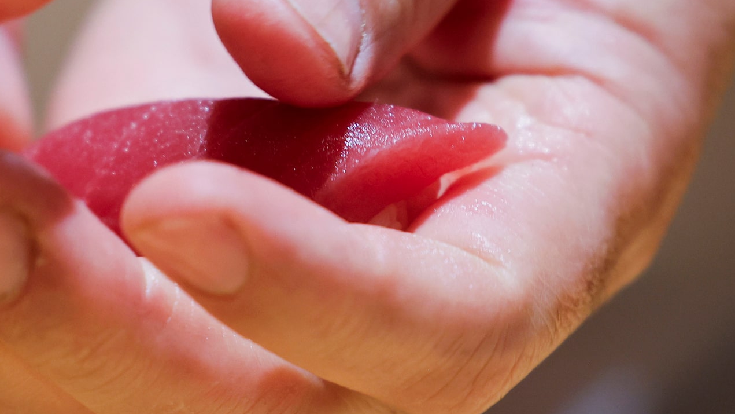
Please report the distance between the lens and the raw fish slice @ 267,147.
9.0 in
